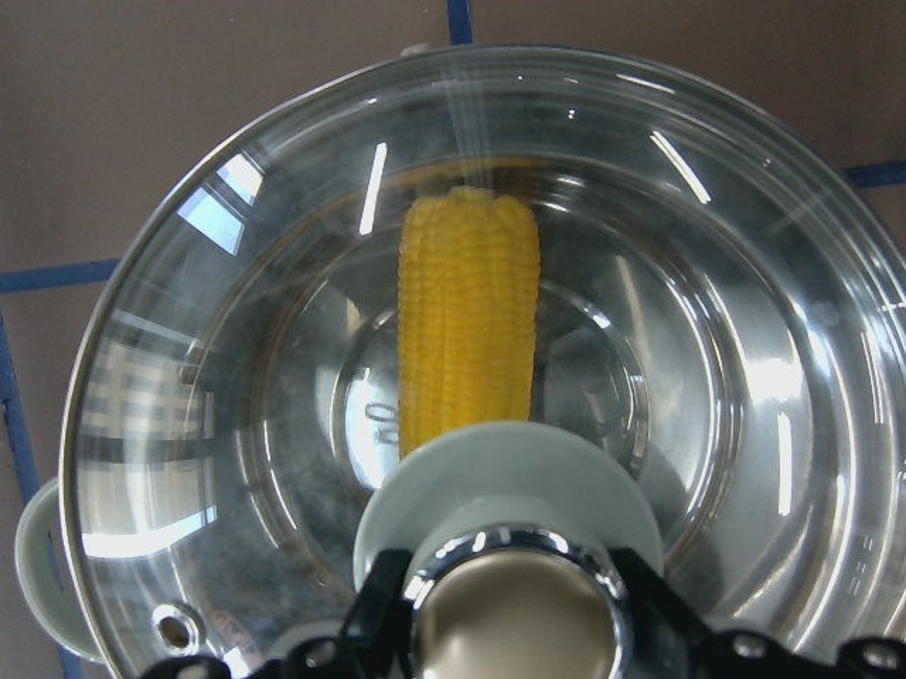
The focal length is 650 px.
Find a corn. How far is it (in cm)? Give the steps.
Position in the image: (467, 326)
Opposite edges: (398, 320), (535, 324)
Apparent size = √((535 - 398)² + (324 - 320)²) = 137 px
Actual size ≈ 4.9 cm
Depth = focal length · actual size / apparent size = 650 · 4.9 / 137 = 23.2 cm
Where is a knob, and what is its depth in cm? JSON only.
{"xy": [513, 611], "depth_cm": 12.9}
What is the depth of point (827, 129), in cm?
30.1
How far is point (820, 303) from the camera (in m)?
0.19
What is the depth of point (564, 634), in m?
0.13
